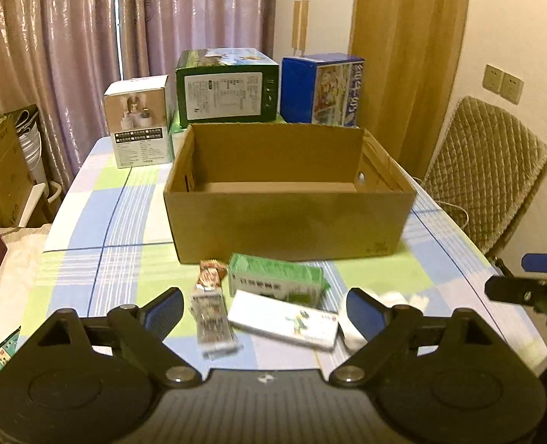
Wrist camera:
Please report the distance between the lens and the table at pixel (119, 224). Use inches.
18
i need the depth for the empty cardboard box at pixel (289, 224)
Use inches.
15
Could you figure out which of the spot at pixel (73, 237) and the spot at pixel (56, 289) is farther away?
spot at pixel (73, 237)
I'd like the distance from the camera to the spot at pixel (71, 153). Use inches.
55
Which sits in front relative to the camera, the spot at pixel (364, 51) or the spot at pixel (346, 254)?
spot at pixel (346, 254)
